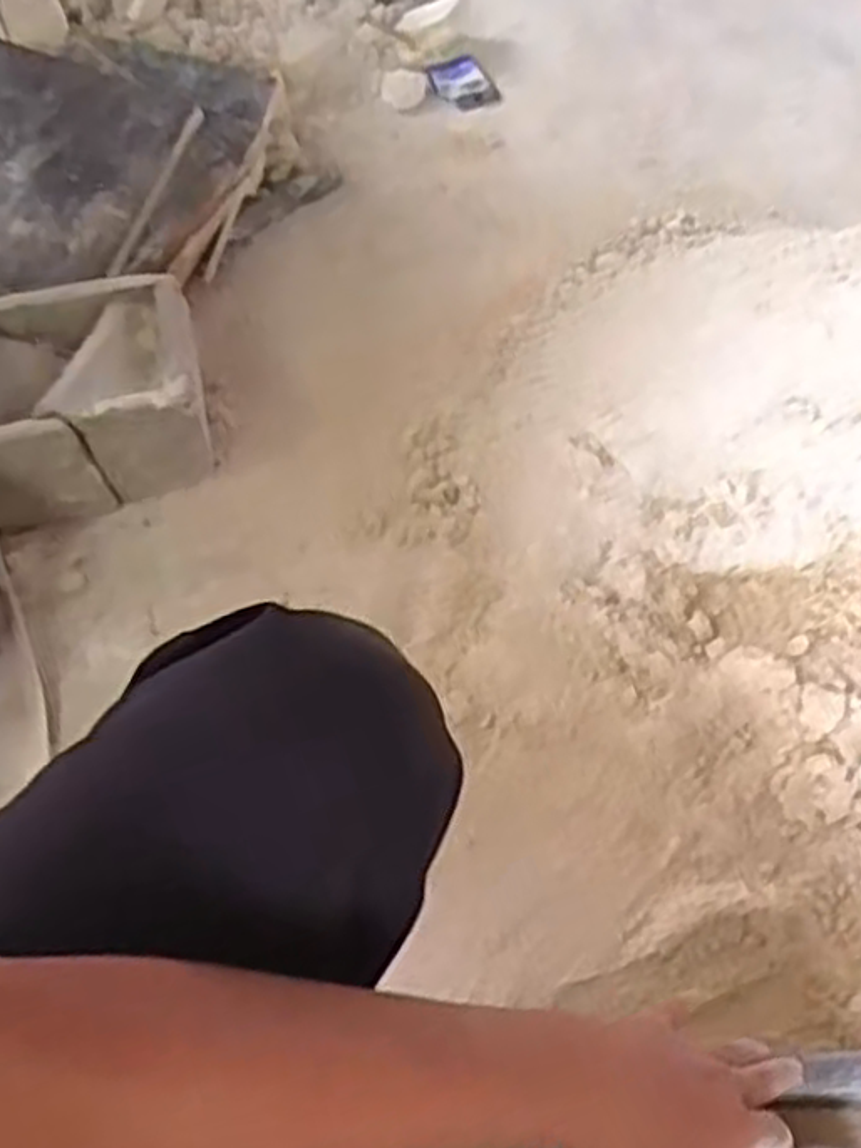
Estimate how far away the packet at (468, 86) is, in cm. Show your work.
Edges: (434, 93), (490, 76)
Physical size ~ 7.6 cm
Size in pixels = sqrt((490 - 434)**2 + (93 - 76)**2) = 59 px
Focal length ~ 1110 px
Depth = focal length * physical size / size in pixels = 1110 * 7.6 / 59 = 143.0 cm
